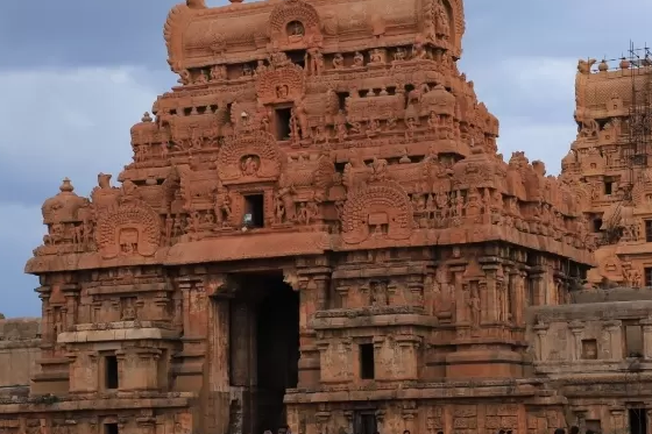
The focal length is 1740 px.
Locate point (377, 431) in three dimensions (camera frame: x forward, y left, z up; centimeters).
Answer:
(5654, -168, -697)

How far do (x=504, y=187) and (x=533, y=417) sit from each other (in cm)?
867

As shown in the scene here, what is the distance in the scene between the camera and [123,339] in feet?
201

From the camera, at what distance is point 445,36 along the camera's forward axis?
6653 cm

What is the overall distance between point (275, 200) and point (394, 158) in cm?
456

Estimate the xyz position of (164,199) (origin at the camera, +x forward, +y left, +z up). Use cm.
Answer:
(6564, 606, 66)

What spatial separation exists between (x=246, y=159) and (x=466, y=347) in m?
11.2

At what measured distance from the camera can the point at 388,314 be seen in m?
57.3

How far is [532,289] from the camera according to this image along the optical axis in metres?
62.6

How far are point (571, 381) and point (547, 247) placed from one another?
6.41 meters

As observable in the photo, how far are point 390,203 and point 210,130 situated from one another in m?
10.1

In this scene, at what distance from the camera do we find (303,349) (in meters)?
60.6

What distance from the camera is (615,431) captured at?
56466mm

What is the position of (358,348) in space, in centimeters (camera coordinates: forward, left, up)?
(5790, -107, -438)

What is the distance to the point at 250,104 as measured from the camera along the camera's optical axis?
6613 centimetres

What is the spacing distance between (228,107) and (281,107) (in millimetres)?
2540

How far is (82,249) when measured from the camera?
6623 cm

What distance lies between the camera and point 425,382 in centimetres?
5744
